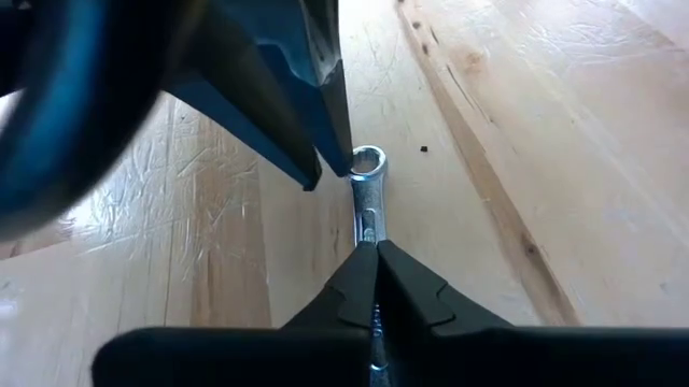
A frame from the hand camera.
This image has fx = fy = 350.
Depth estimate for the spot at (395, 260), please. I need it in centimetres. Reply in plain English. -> From the look of it, the spot at (395, 260) is 8.8 centimeters from the camera.
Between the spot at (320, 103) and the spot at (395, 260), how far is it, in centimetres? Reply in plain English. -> The direct distance between the spot at (395, 260) and the spot at (320, 103) works out to 5.3 centimeters.
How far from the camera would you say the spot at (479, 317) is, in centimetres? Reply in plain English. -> From the lens, the spot at (479, 317) is about 6.1 centimeters away.
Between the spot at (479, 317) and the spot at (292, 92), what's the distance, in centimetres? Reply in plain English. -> Taking depth into account, the spot at (479, 317) and the spot at (292, 92) are 8.1 centimeters apart.
